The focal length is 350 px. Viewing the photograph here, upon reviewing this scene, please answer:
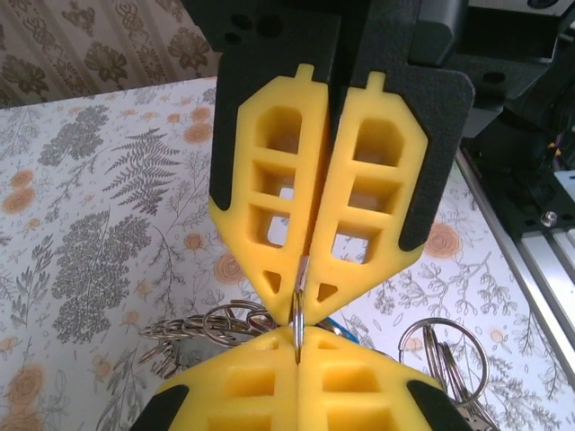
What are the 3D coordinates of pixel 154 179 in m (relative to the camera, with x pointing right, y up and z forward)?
(-0.168, 0.046, 0.433)

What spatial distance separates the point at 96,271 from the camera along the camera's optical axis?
14.22 inches

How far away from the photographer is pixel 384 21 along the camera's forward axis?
7.3 centimetres

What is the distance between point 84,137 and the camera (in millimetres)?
499

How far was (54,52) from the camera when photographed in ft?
1.833

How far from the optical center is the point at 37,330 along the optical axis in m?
0.329

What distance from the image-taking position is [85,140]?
0.494 metres

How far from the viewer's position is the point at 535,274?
31.0 cm

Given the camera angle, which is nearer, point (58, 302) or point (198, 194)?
point (58, 302)

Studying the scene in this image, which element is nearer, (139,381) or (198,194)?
(139,381)

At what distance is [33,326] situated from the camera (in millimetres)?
332

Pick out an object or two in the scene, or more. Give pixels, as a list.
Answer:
- blue tag (344, 332)

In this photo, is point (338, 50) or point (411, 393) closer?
point (411, 393)

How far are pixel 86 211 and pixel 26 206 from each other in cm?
8.7

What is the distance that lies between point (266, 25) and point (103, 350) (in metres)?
0.324

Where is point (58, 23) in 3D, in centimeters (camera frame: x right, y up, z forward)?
(-35.1, 29.1, 52.5)

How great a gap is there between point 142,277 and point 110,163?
0.191 metres

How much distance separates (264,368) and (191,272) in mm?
295
